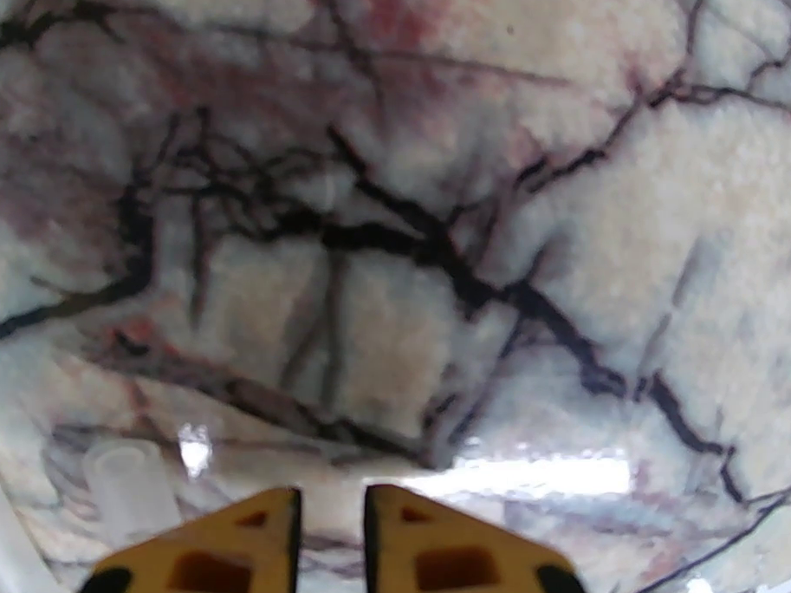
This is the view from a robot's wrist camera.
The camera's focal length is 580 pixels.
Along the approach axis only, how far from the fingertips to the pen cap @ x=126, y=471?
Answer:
0.008 m
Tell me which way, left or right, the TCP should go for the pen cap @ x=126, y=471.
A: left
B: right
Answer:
A
